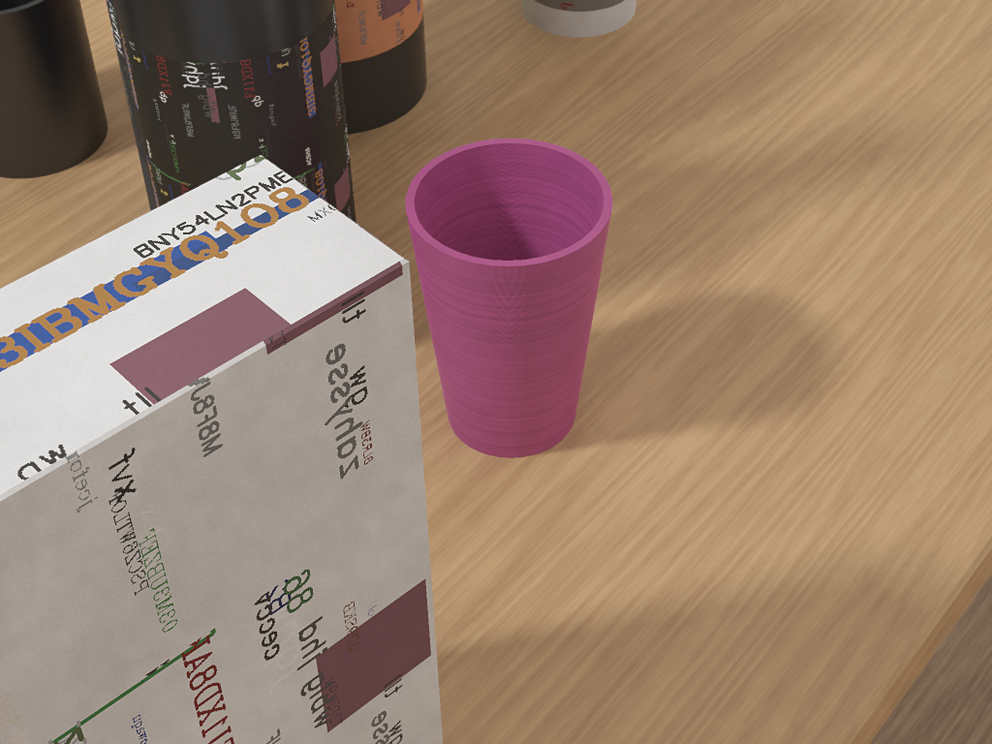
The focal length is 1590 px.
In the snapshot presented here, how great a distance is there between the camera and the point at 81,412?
1.055ft

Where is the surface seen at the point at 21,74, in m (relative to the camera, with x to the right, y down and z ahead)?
(-0.209, -0.131, 0.698)

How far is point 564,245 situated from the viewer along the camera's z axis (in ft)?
1.934

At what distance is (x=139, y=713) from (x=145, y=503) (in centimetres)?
6.5

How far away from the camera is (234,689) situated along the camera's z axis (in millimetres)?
395

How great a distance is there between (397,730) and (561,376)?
0.161m

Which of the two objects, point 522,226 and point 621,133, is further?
point 621,133

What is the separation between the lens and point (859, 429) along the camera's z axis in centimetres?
61.1

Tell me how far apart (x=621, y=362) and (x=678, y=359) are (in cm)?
2.3

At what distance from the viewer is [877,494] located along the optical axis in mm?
587

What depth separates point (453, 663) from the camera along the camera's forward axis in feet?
1.759

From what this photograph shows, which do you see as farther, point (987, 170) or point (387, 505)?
point (987, 170)

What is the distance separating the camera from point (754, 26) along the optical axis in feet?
2.686

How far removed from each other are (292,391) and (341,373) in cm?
1.4

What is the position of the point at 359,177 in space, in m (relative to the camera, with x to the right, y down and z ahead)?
(-0.063, -0.090, 0.731)

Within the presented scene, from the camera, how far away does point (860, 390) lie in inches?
24.67

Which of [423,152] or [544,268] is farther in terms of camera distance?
[423,152]

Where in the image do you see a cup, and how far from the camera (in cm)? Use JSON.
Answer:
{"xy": [510, 308], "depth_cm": 53.9}
